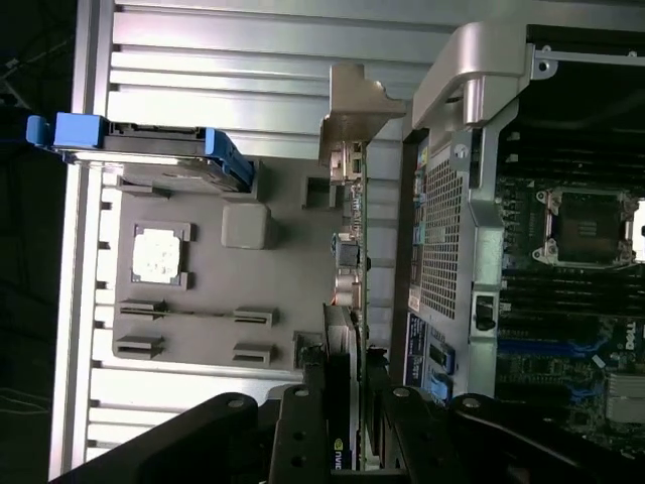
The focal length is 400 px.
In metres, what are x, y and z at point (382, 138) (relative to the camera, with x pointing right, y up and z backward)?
(0.060, 0.107, -0.392)

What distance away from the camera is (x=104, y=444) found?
0.40m

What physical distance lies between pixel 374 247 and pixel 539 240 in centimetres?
15.6

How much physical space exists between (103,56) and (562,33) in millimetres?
403

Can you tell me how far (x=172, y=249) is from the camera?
0.37 m

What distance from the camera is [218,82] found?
395 millimetres

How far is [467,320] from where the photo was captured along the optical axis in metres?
0.23

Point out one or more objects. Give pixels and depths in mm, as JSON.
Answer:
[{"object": "gpu", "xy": [348, 252], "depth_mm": 151}]

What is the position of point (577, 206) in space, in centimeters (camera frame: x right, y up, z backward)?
(24.3, 3.8, -37.2)

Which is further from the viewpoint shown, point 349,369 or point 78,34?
point 78,34

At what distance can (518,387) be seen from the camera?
1.226 ft

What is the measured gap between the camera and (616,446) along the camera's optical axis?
1.229 feet

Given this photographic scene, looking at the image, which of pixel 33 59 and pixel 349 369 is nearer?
pixel 349 369

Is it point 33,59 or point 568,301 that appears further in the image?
point 33,59

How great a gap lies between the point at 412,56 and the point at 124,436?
476mm

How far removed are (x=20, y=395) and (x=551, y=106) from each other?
161.4 cm

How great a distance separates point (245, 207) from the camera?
249 mm

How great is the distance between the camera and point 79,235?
392 millimetres
